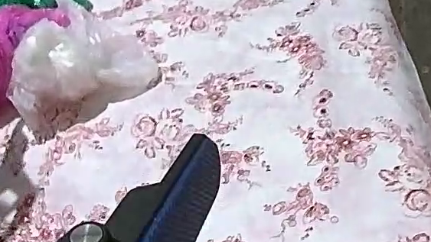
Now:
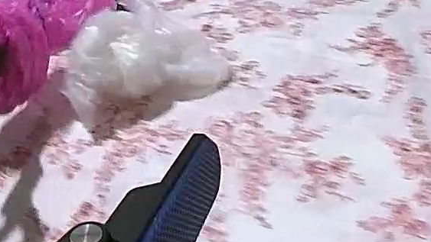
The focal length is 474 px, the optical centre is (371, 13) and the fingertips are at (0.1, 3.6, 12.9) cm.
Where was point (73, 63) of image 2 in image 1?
[17, 72]
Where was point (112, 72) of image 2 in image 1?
[50, 79]
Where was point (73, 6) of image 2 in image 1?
[16, 18]
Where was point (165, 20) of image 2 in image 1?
[101, 29]
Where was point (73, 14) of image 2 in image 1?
[18, 26]
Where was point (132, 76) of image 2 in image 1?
[68, 82]
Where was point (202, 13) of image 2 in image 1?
[137, 20]
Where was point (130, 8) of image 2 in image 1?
[69, 18]
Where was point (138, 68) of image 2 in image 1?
[74, 74]
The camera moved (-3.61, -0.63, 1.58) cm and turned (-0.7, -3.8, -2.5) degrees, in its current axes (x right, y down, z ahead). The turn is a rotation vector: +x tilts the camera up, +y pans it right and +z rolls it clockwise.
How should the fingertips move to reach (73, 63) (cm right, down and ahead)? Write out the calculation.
Match in image 1: (17, 72)
Lens distortion: too large to triangulate
Depth by eye ≈ 23.0 cm
Right of the camera ≈ -17.0 cm
Down from the camera ≈ 2.8 cm
From the fingertips = (right, down, depth) − fingertips = (-17.0, 2.8, 23.0) − (0.1, 3.6, 12.9) = (-17.1, -0.8, 10.1) cm
Between the fingers? no
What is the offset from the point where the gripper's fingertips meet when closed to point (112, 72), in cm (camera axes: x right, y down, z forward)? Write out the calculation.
Match in image 1: (50, 79)
Lens distortion: too large to triangulate
Depth by eye ≈ 23.5 cm
Right of the camera ≈ -14.5 cm
Down from the camera ≈ 3.3 cm
From the fingertips = (right, down, depth) − fingertips = (-14.5, 3.3, 23.5) − (0.1, 3.6, 12.9) = (-14.6, -0.3, 10.6) cm
Between the fingers? no
